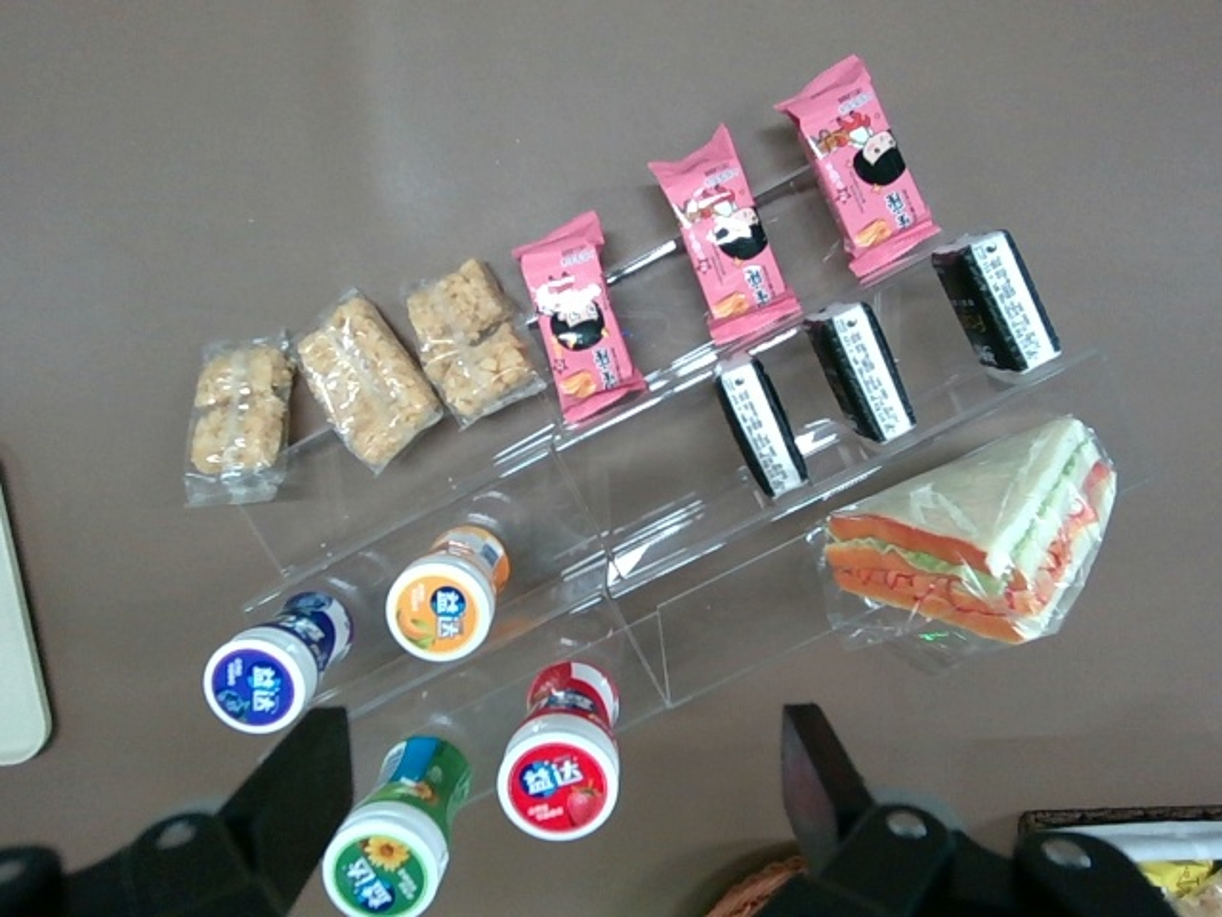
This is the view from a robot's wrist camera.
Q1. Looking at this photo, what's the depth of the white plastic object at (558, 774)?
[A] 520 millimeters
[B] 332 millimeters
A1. [B] 332 millimeters

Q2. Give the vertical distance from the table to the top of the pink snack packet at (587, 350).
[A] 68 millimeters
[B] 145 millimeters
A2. [A] 68 millimeters

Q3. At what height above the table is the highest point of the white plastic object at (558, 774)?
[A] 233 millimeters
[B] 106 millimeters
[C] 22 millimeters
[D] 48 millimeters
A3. [A] 233 millimeters

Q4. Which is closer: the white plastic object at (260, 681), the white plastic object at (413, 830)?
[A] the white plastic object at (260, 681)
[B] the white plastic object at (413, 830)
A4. [B] the white plastic object at (413, 830)

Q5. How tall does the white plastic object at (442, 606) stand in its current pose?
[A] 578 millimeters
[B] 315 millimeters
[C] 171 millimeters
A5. [C] 171 millimeters

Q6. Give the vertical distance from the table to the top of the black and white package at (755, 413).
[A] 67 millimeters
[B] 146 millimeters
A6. [B] 146 millimeters

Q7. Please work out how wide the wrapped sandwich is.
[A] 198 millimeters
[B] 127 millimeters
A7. [B] 127 millimeters

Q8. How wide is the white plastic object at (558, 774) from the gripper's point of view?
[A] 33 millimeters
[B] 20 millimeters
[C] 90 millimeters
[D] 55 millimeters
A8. [D] 55 millimeters

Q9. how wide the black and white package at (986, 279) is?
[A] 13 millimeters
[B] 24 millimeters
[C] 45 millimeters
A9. [C] 45 millimeters

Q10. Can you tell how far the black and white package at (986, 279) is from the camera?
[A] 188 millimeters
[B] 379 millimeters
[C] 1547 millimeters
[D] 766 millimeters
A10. [B] 379 millimeters

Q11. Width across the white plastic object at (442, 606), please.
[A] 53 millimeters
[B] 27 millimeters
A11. [A] 53 millimeters

